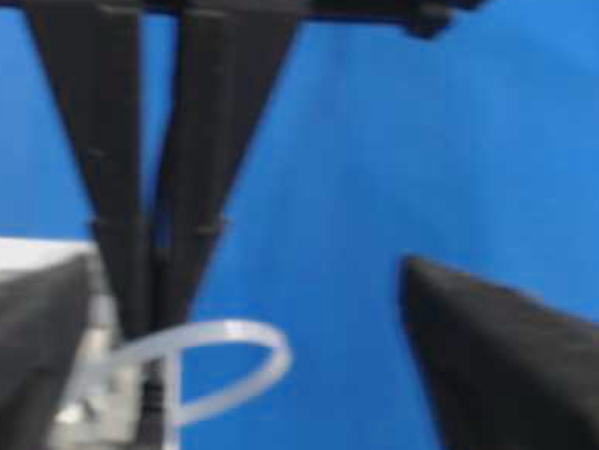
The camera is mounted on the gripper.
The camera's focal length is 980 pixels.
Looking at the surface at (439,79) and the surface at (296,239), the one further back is the surface at (439,79).
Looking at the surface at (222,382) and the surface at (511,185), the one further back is the surface at (511,185).
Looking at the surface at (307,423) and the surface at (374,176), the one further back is the surface at (374,176).
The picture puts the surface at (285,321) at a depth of 11.6 inches.
